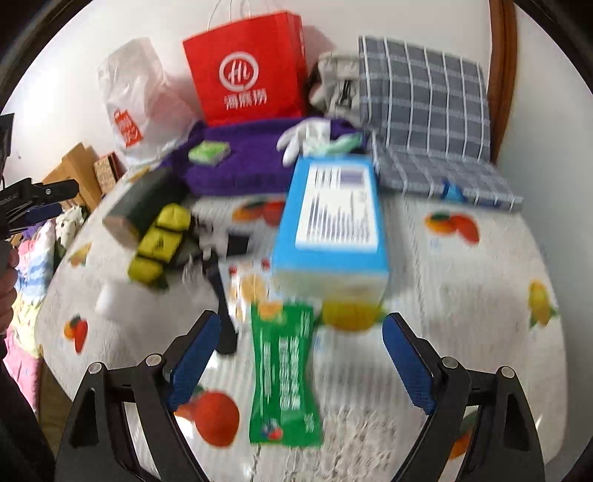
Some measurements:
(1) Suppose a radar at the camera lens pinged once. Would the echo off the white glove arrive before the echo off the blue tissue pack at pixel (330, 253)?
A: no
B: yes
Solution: A
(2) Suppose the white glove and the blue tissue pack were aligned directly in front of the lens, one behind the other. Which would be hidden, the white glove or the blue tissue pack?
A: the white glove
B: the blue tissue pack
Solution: A
